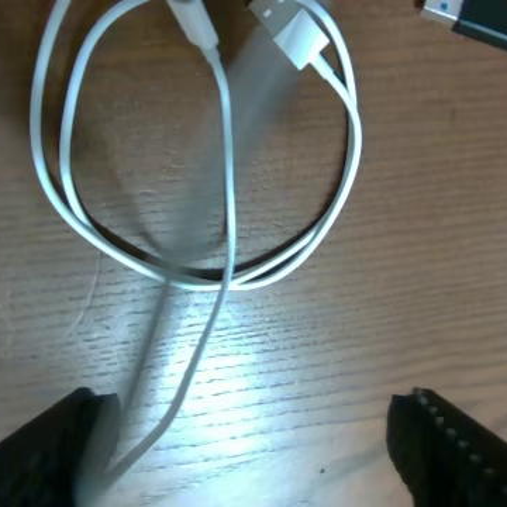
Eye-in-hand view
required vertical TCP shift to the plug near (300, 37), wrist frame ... Up: 7.0 cm
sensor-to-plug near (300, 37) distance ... 14.8 cm
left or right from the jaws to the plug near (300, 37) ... Right
